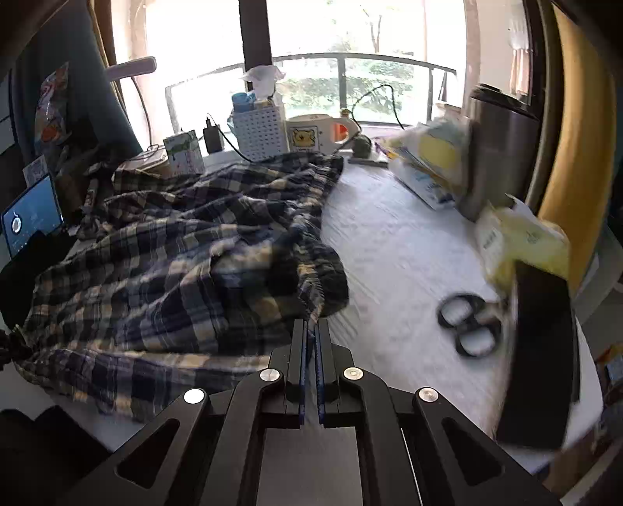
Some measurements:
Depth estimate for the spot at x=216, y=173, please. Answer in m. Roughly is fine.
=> That's 0.34 metres.
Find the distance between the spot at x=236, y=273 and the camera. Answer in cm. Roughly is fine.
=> Somewhere near 17 centimetres.
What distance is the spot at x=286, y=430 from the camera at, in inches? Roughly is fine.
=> I'd estimate 5 inches.
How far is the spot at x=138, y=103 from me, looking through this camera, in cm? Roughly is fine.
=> Close to 132 centimetres.
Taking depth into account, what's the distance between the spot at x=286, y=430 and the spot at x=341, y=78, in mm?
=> The distance is about 2156 millimetres.
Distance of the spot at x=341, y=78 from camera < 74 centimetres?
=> nope
